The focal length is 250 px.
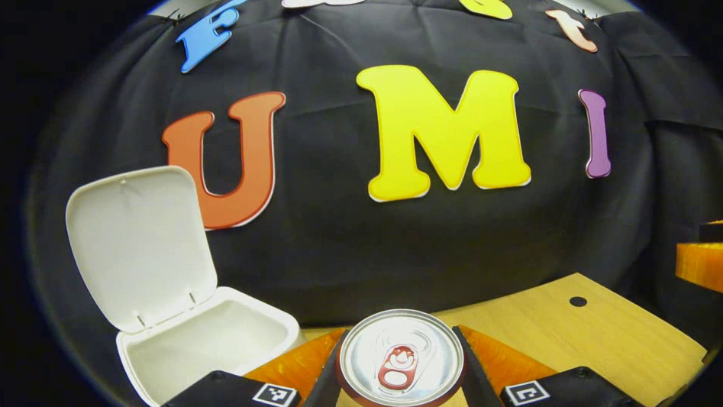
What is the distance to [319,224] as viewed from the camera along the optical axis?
1.389ft

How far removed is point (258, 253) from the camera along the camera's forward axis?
1.380ft

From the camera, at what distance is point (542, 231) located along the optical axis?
0.446 m

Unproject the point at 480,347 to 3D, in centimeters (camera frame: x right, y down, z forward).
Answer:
(5.8, 8.3, 9.2)

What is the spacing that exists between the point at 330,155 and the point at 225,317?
33.3cm

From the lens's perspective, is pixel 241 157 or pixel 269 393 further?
pixel 241 157

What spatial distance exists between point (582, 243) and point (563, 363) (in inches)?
14.90

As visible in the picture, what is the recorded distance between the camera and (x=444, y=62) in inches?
16.51

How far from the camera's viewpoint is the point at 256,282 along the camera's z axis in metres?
0.425

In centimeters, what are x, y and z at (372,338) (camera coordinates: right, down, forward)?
(0.3, 7.9, 10.9)

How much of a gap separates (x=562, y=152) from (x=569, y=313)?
448mm

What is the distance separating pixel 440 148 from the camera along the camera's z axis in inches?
16.38

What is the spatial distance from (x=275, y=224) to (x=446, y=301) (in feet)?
1.316

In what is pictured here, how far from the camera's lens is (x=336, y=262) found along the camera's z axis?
1.412 ft

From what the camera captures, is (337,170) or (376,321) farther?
(337,170)

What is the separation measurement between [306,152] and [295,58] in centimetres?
25.2

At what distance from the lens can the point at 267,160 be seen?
416 mm

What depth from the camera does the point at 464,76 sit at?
1.378ft

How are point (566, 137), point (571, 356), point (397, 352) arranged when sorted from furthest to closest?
1. point (566, 137)
2. point (571, 356)
3. point (397, 352)

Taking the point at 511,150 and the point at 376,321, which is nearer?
the point at 376,321

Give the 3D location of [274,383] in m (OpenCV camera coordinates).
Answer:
(-0.042, 0.082, 0.070)

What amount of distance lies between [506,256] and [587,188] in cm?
31.5

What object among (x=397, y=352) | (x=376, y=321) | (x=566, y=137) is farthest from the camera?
(x=566, y=137)
